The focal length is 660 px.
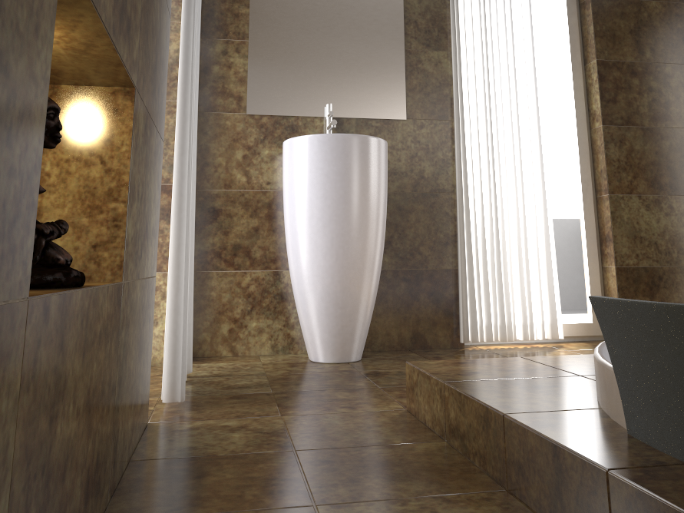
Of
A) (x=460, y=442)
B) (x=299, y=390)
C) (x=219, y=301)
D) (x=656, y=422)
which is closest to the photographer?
(x=656, y=422)

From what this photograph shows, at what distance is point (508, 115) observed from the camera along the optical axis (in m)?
3.21

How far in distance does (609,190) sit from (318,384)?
1.91 metres

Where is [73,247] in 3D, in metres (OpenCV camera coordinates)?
(-0.47, -0.02, 1.20)

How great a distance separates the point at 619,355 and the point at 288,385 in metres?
1.41

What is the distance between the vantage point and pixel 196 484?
4.30ft

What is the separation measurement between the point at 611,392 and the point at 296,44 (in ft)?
7.69

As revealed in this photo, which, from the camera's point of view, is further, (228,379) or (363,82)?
(363,82)

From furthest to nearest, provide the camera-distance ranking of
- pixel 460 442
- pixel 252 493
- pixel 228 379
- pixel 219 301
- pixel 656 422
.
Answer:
pixel 219 301
pixel 228 379
pixel 460 442
pixel 252 493
pixel 656 422

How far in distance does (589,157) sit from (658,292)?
2.44 ft

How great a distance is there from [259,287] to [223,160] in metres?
0.59

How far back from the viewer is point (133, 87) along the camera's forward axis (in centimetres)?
122

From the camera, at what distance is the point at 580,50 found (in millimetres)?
3461

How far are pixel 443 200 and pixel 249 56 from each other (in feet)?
3.79

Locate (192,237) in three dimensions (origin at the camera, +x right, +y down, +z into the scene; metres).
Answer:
(-0.53, -0.07, 2.42)

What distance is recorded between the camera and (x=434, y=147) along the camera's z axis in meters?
3.18

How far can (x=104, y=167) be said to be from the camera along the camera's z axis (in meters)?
1.21

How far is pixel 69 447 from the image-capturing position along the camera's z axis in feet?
2.87

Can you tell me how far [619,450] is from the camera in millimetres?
1011

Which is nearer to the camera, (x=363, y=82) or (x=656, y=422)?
(x=656, y=422)

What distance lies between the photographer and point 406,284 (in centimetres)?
315

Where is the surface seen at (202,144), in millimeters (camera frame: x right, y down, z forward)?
(-637, -504, 2999)
